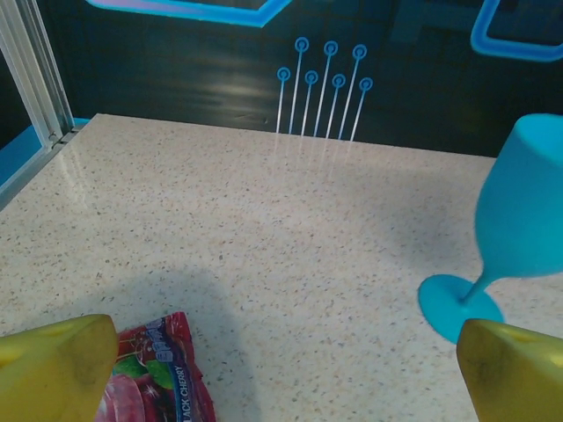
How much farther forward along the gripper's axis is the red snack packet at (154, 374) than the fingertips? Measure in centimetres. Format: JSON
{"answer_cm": 7.0}

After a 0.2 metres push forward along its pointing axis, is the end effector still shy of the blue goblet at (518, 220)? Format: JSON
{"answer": false}

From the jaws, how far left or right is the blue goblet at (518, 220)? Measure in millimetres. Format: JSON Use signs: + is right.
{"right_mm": 138}

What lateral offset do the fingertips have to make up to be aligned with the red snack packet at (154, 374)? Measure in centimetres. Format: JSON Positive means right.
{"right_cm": -8.0}

